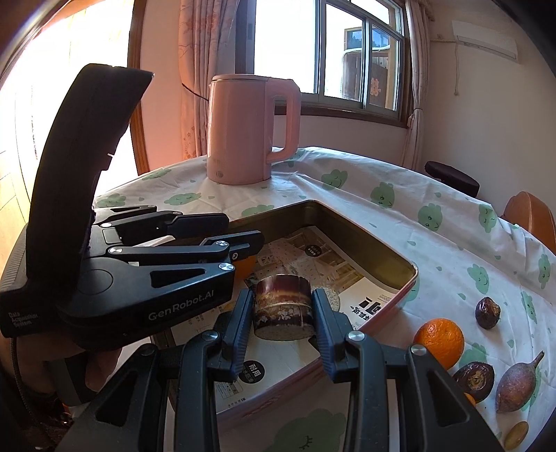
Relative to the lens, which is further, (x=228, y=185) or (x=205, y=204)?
(x=228, y=185)

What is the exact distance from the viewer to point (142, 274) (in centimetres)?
7.0

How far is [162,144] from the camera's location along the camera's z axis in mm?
850

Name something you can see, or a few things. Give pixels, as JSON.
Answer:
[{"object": "purple pear-shaped fruit", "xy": [515, 384]}, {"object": "tray", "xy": [365, 229]}]

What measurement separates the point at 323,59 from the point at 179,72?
95.1cm

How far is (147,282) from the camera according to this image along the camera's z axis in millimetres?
67

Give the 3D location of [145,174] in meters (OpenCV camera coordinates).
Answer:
(-0.295, -0.142, 0.384)

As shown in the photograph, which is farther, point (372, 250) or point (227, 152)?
point (227, 152)

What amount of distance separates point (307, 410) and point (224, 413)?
0.062 m

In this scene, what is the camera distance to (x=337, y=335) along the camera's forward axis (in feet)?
0.253

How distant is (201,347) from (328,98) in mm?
1598

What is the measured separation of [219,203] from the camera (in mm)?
325

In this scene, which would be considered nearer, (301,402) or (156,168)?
(301,402)

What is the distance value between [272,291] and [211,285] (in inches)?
1.38

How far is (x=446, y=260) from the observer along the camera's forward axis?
0.740 ft

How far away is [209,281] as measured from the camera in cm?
8.4

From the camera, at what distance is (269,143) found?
38.5 cm

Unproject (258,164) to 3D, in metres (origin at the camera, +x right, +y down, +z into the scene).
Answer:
(-0.043, -0.143, 0.390)
